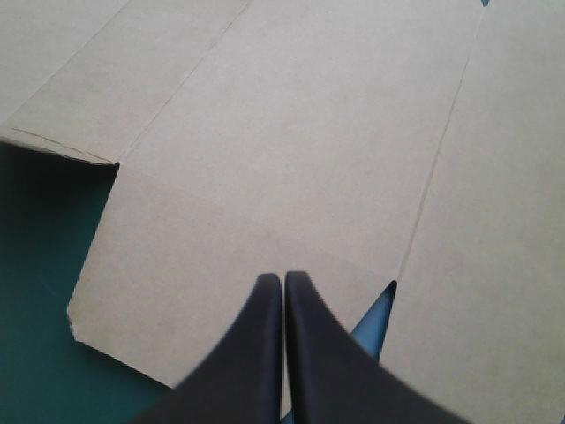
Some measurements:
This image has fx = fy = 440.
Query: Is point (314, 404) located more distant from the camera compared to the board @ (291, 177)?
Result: No.
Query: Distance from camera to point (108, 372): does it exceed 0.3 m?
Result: No.
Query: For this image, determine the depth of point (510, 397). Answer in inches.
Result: The depth is 8.8 in.
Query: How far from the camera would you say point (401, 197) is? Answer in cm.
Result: 26.9 cm or so.
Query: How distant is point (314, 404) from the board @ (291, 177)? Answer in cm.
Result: 21.2 cm or so.
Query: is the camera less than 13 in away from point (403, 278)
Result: Yes.
